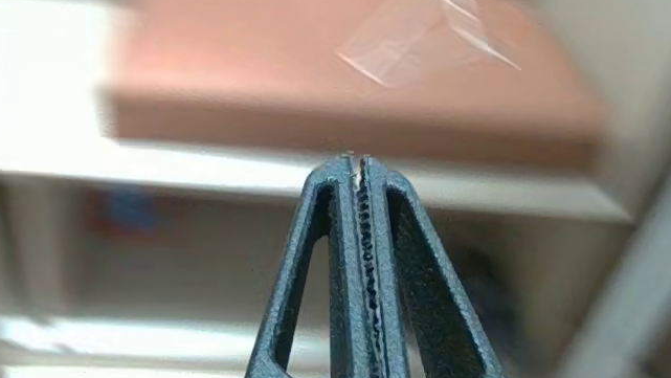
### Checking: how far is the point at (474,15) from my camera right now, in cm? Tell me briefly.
In camera coordinates, the point at (474,15) has a depth of 109.4 cm.

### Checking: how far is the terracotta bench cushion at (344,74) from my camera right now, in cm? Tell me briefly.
In camera coordinates, the terracotta bench cushion at (344,74) has a depth of 90.1 cm.

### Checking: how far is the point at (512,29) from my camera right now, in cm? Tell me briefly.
In camera coordinates, the point at (512,29) has a depth of 108.0 cm.

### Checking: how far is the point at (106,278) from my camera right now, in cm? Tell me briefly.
In camera coordinates, the point at (106,278) has a depth of 113.5 cm.

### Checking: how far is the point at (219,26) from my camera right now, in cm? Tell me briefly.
In camera coordinates, the point at (219,26) has a depth of 93.9 cm.

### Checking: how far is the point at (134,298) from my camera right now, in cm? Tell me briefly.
In camera coordinates, the point at (134,298) has a depth of 111.7 cm.

